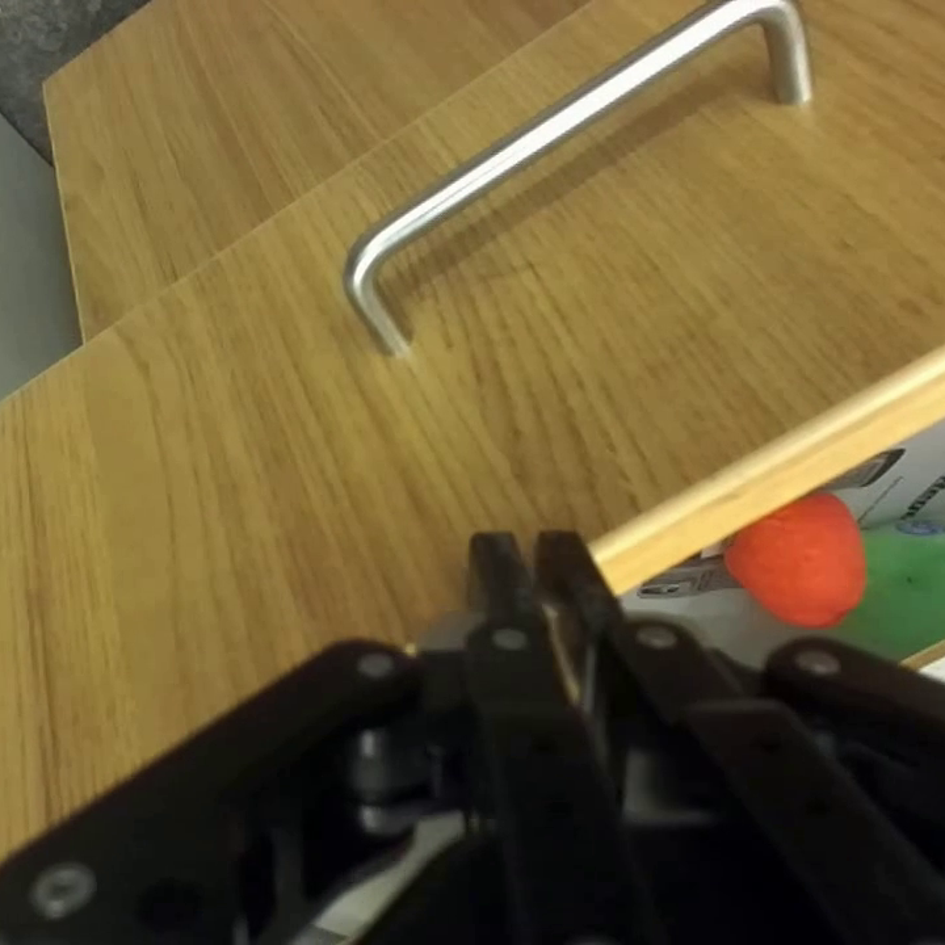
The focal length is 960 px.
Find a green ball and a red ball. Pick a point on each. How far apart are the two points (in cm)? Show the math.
Green ball: pixel (935, 566), depth ≈ 40.4 cm
Red ball: pixel (794, 553), depth ≈ 38.4 cm
Gap in the image plane ≈ 6.9 cm
Depth gap = 40.4 - 38.4 = 2.0 cm
Straight-line distance = √(gap in the image plane² + depth gap²) = √(6.9² + 2.0²) = 7.2 cm
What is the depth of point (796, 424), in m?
0.167
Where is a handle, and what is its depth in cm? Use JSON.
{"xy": [410, 221], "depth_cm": 19.7}
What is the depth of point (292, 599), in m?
0.204
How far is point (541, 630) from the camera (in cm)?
13.1
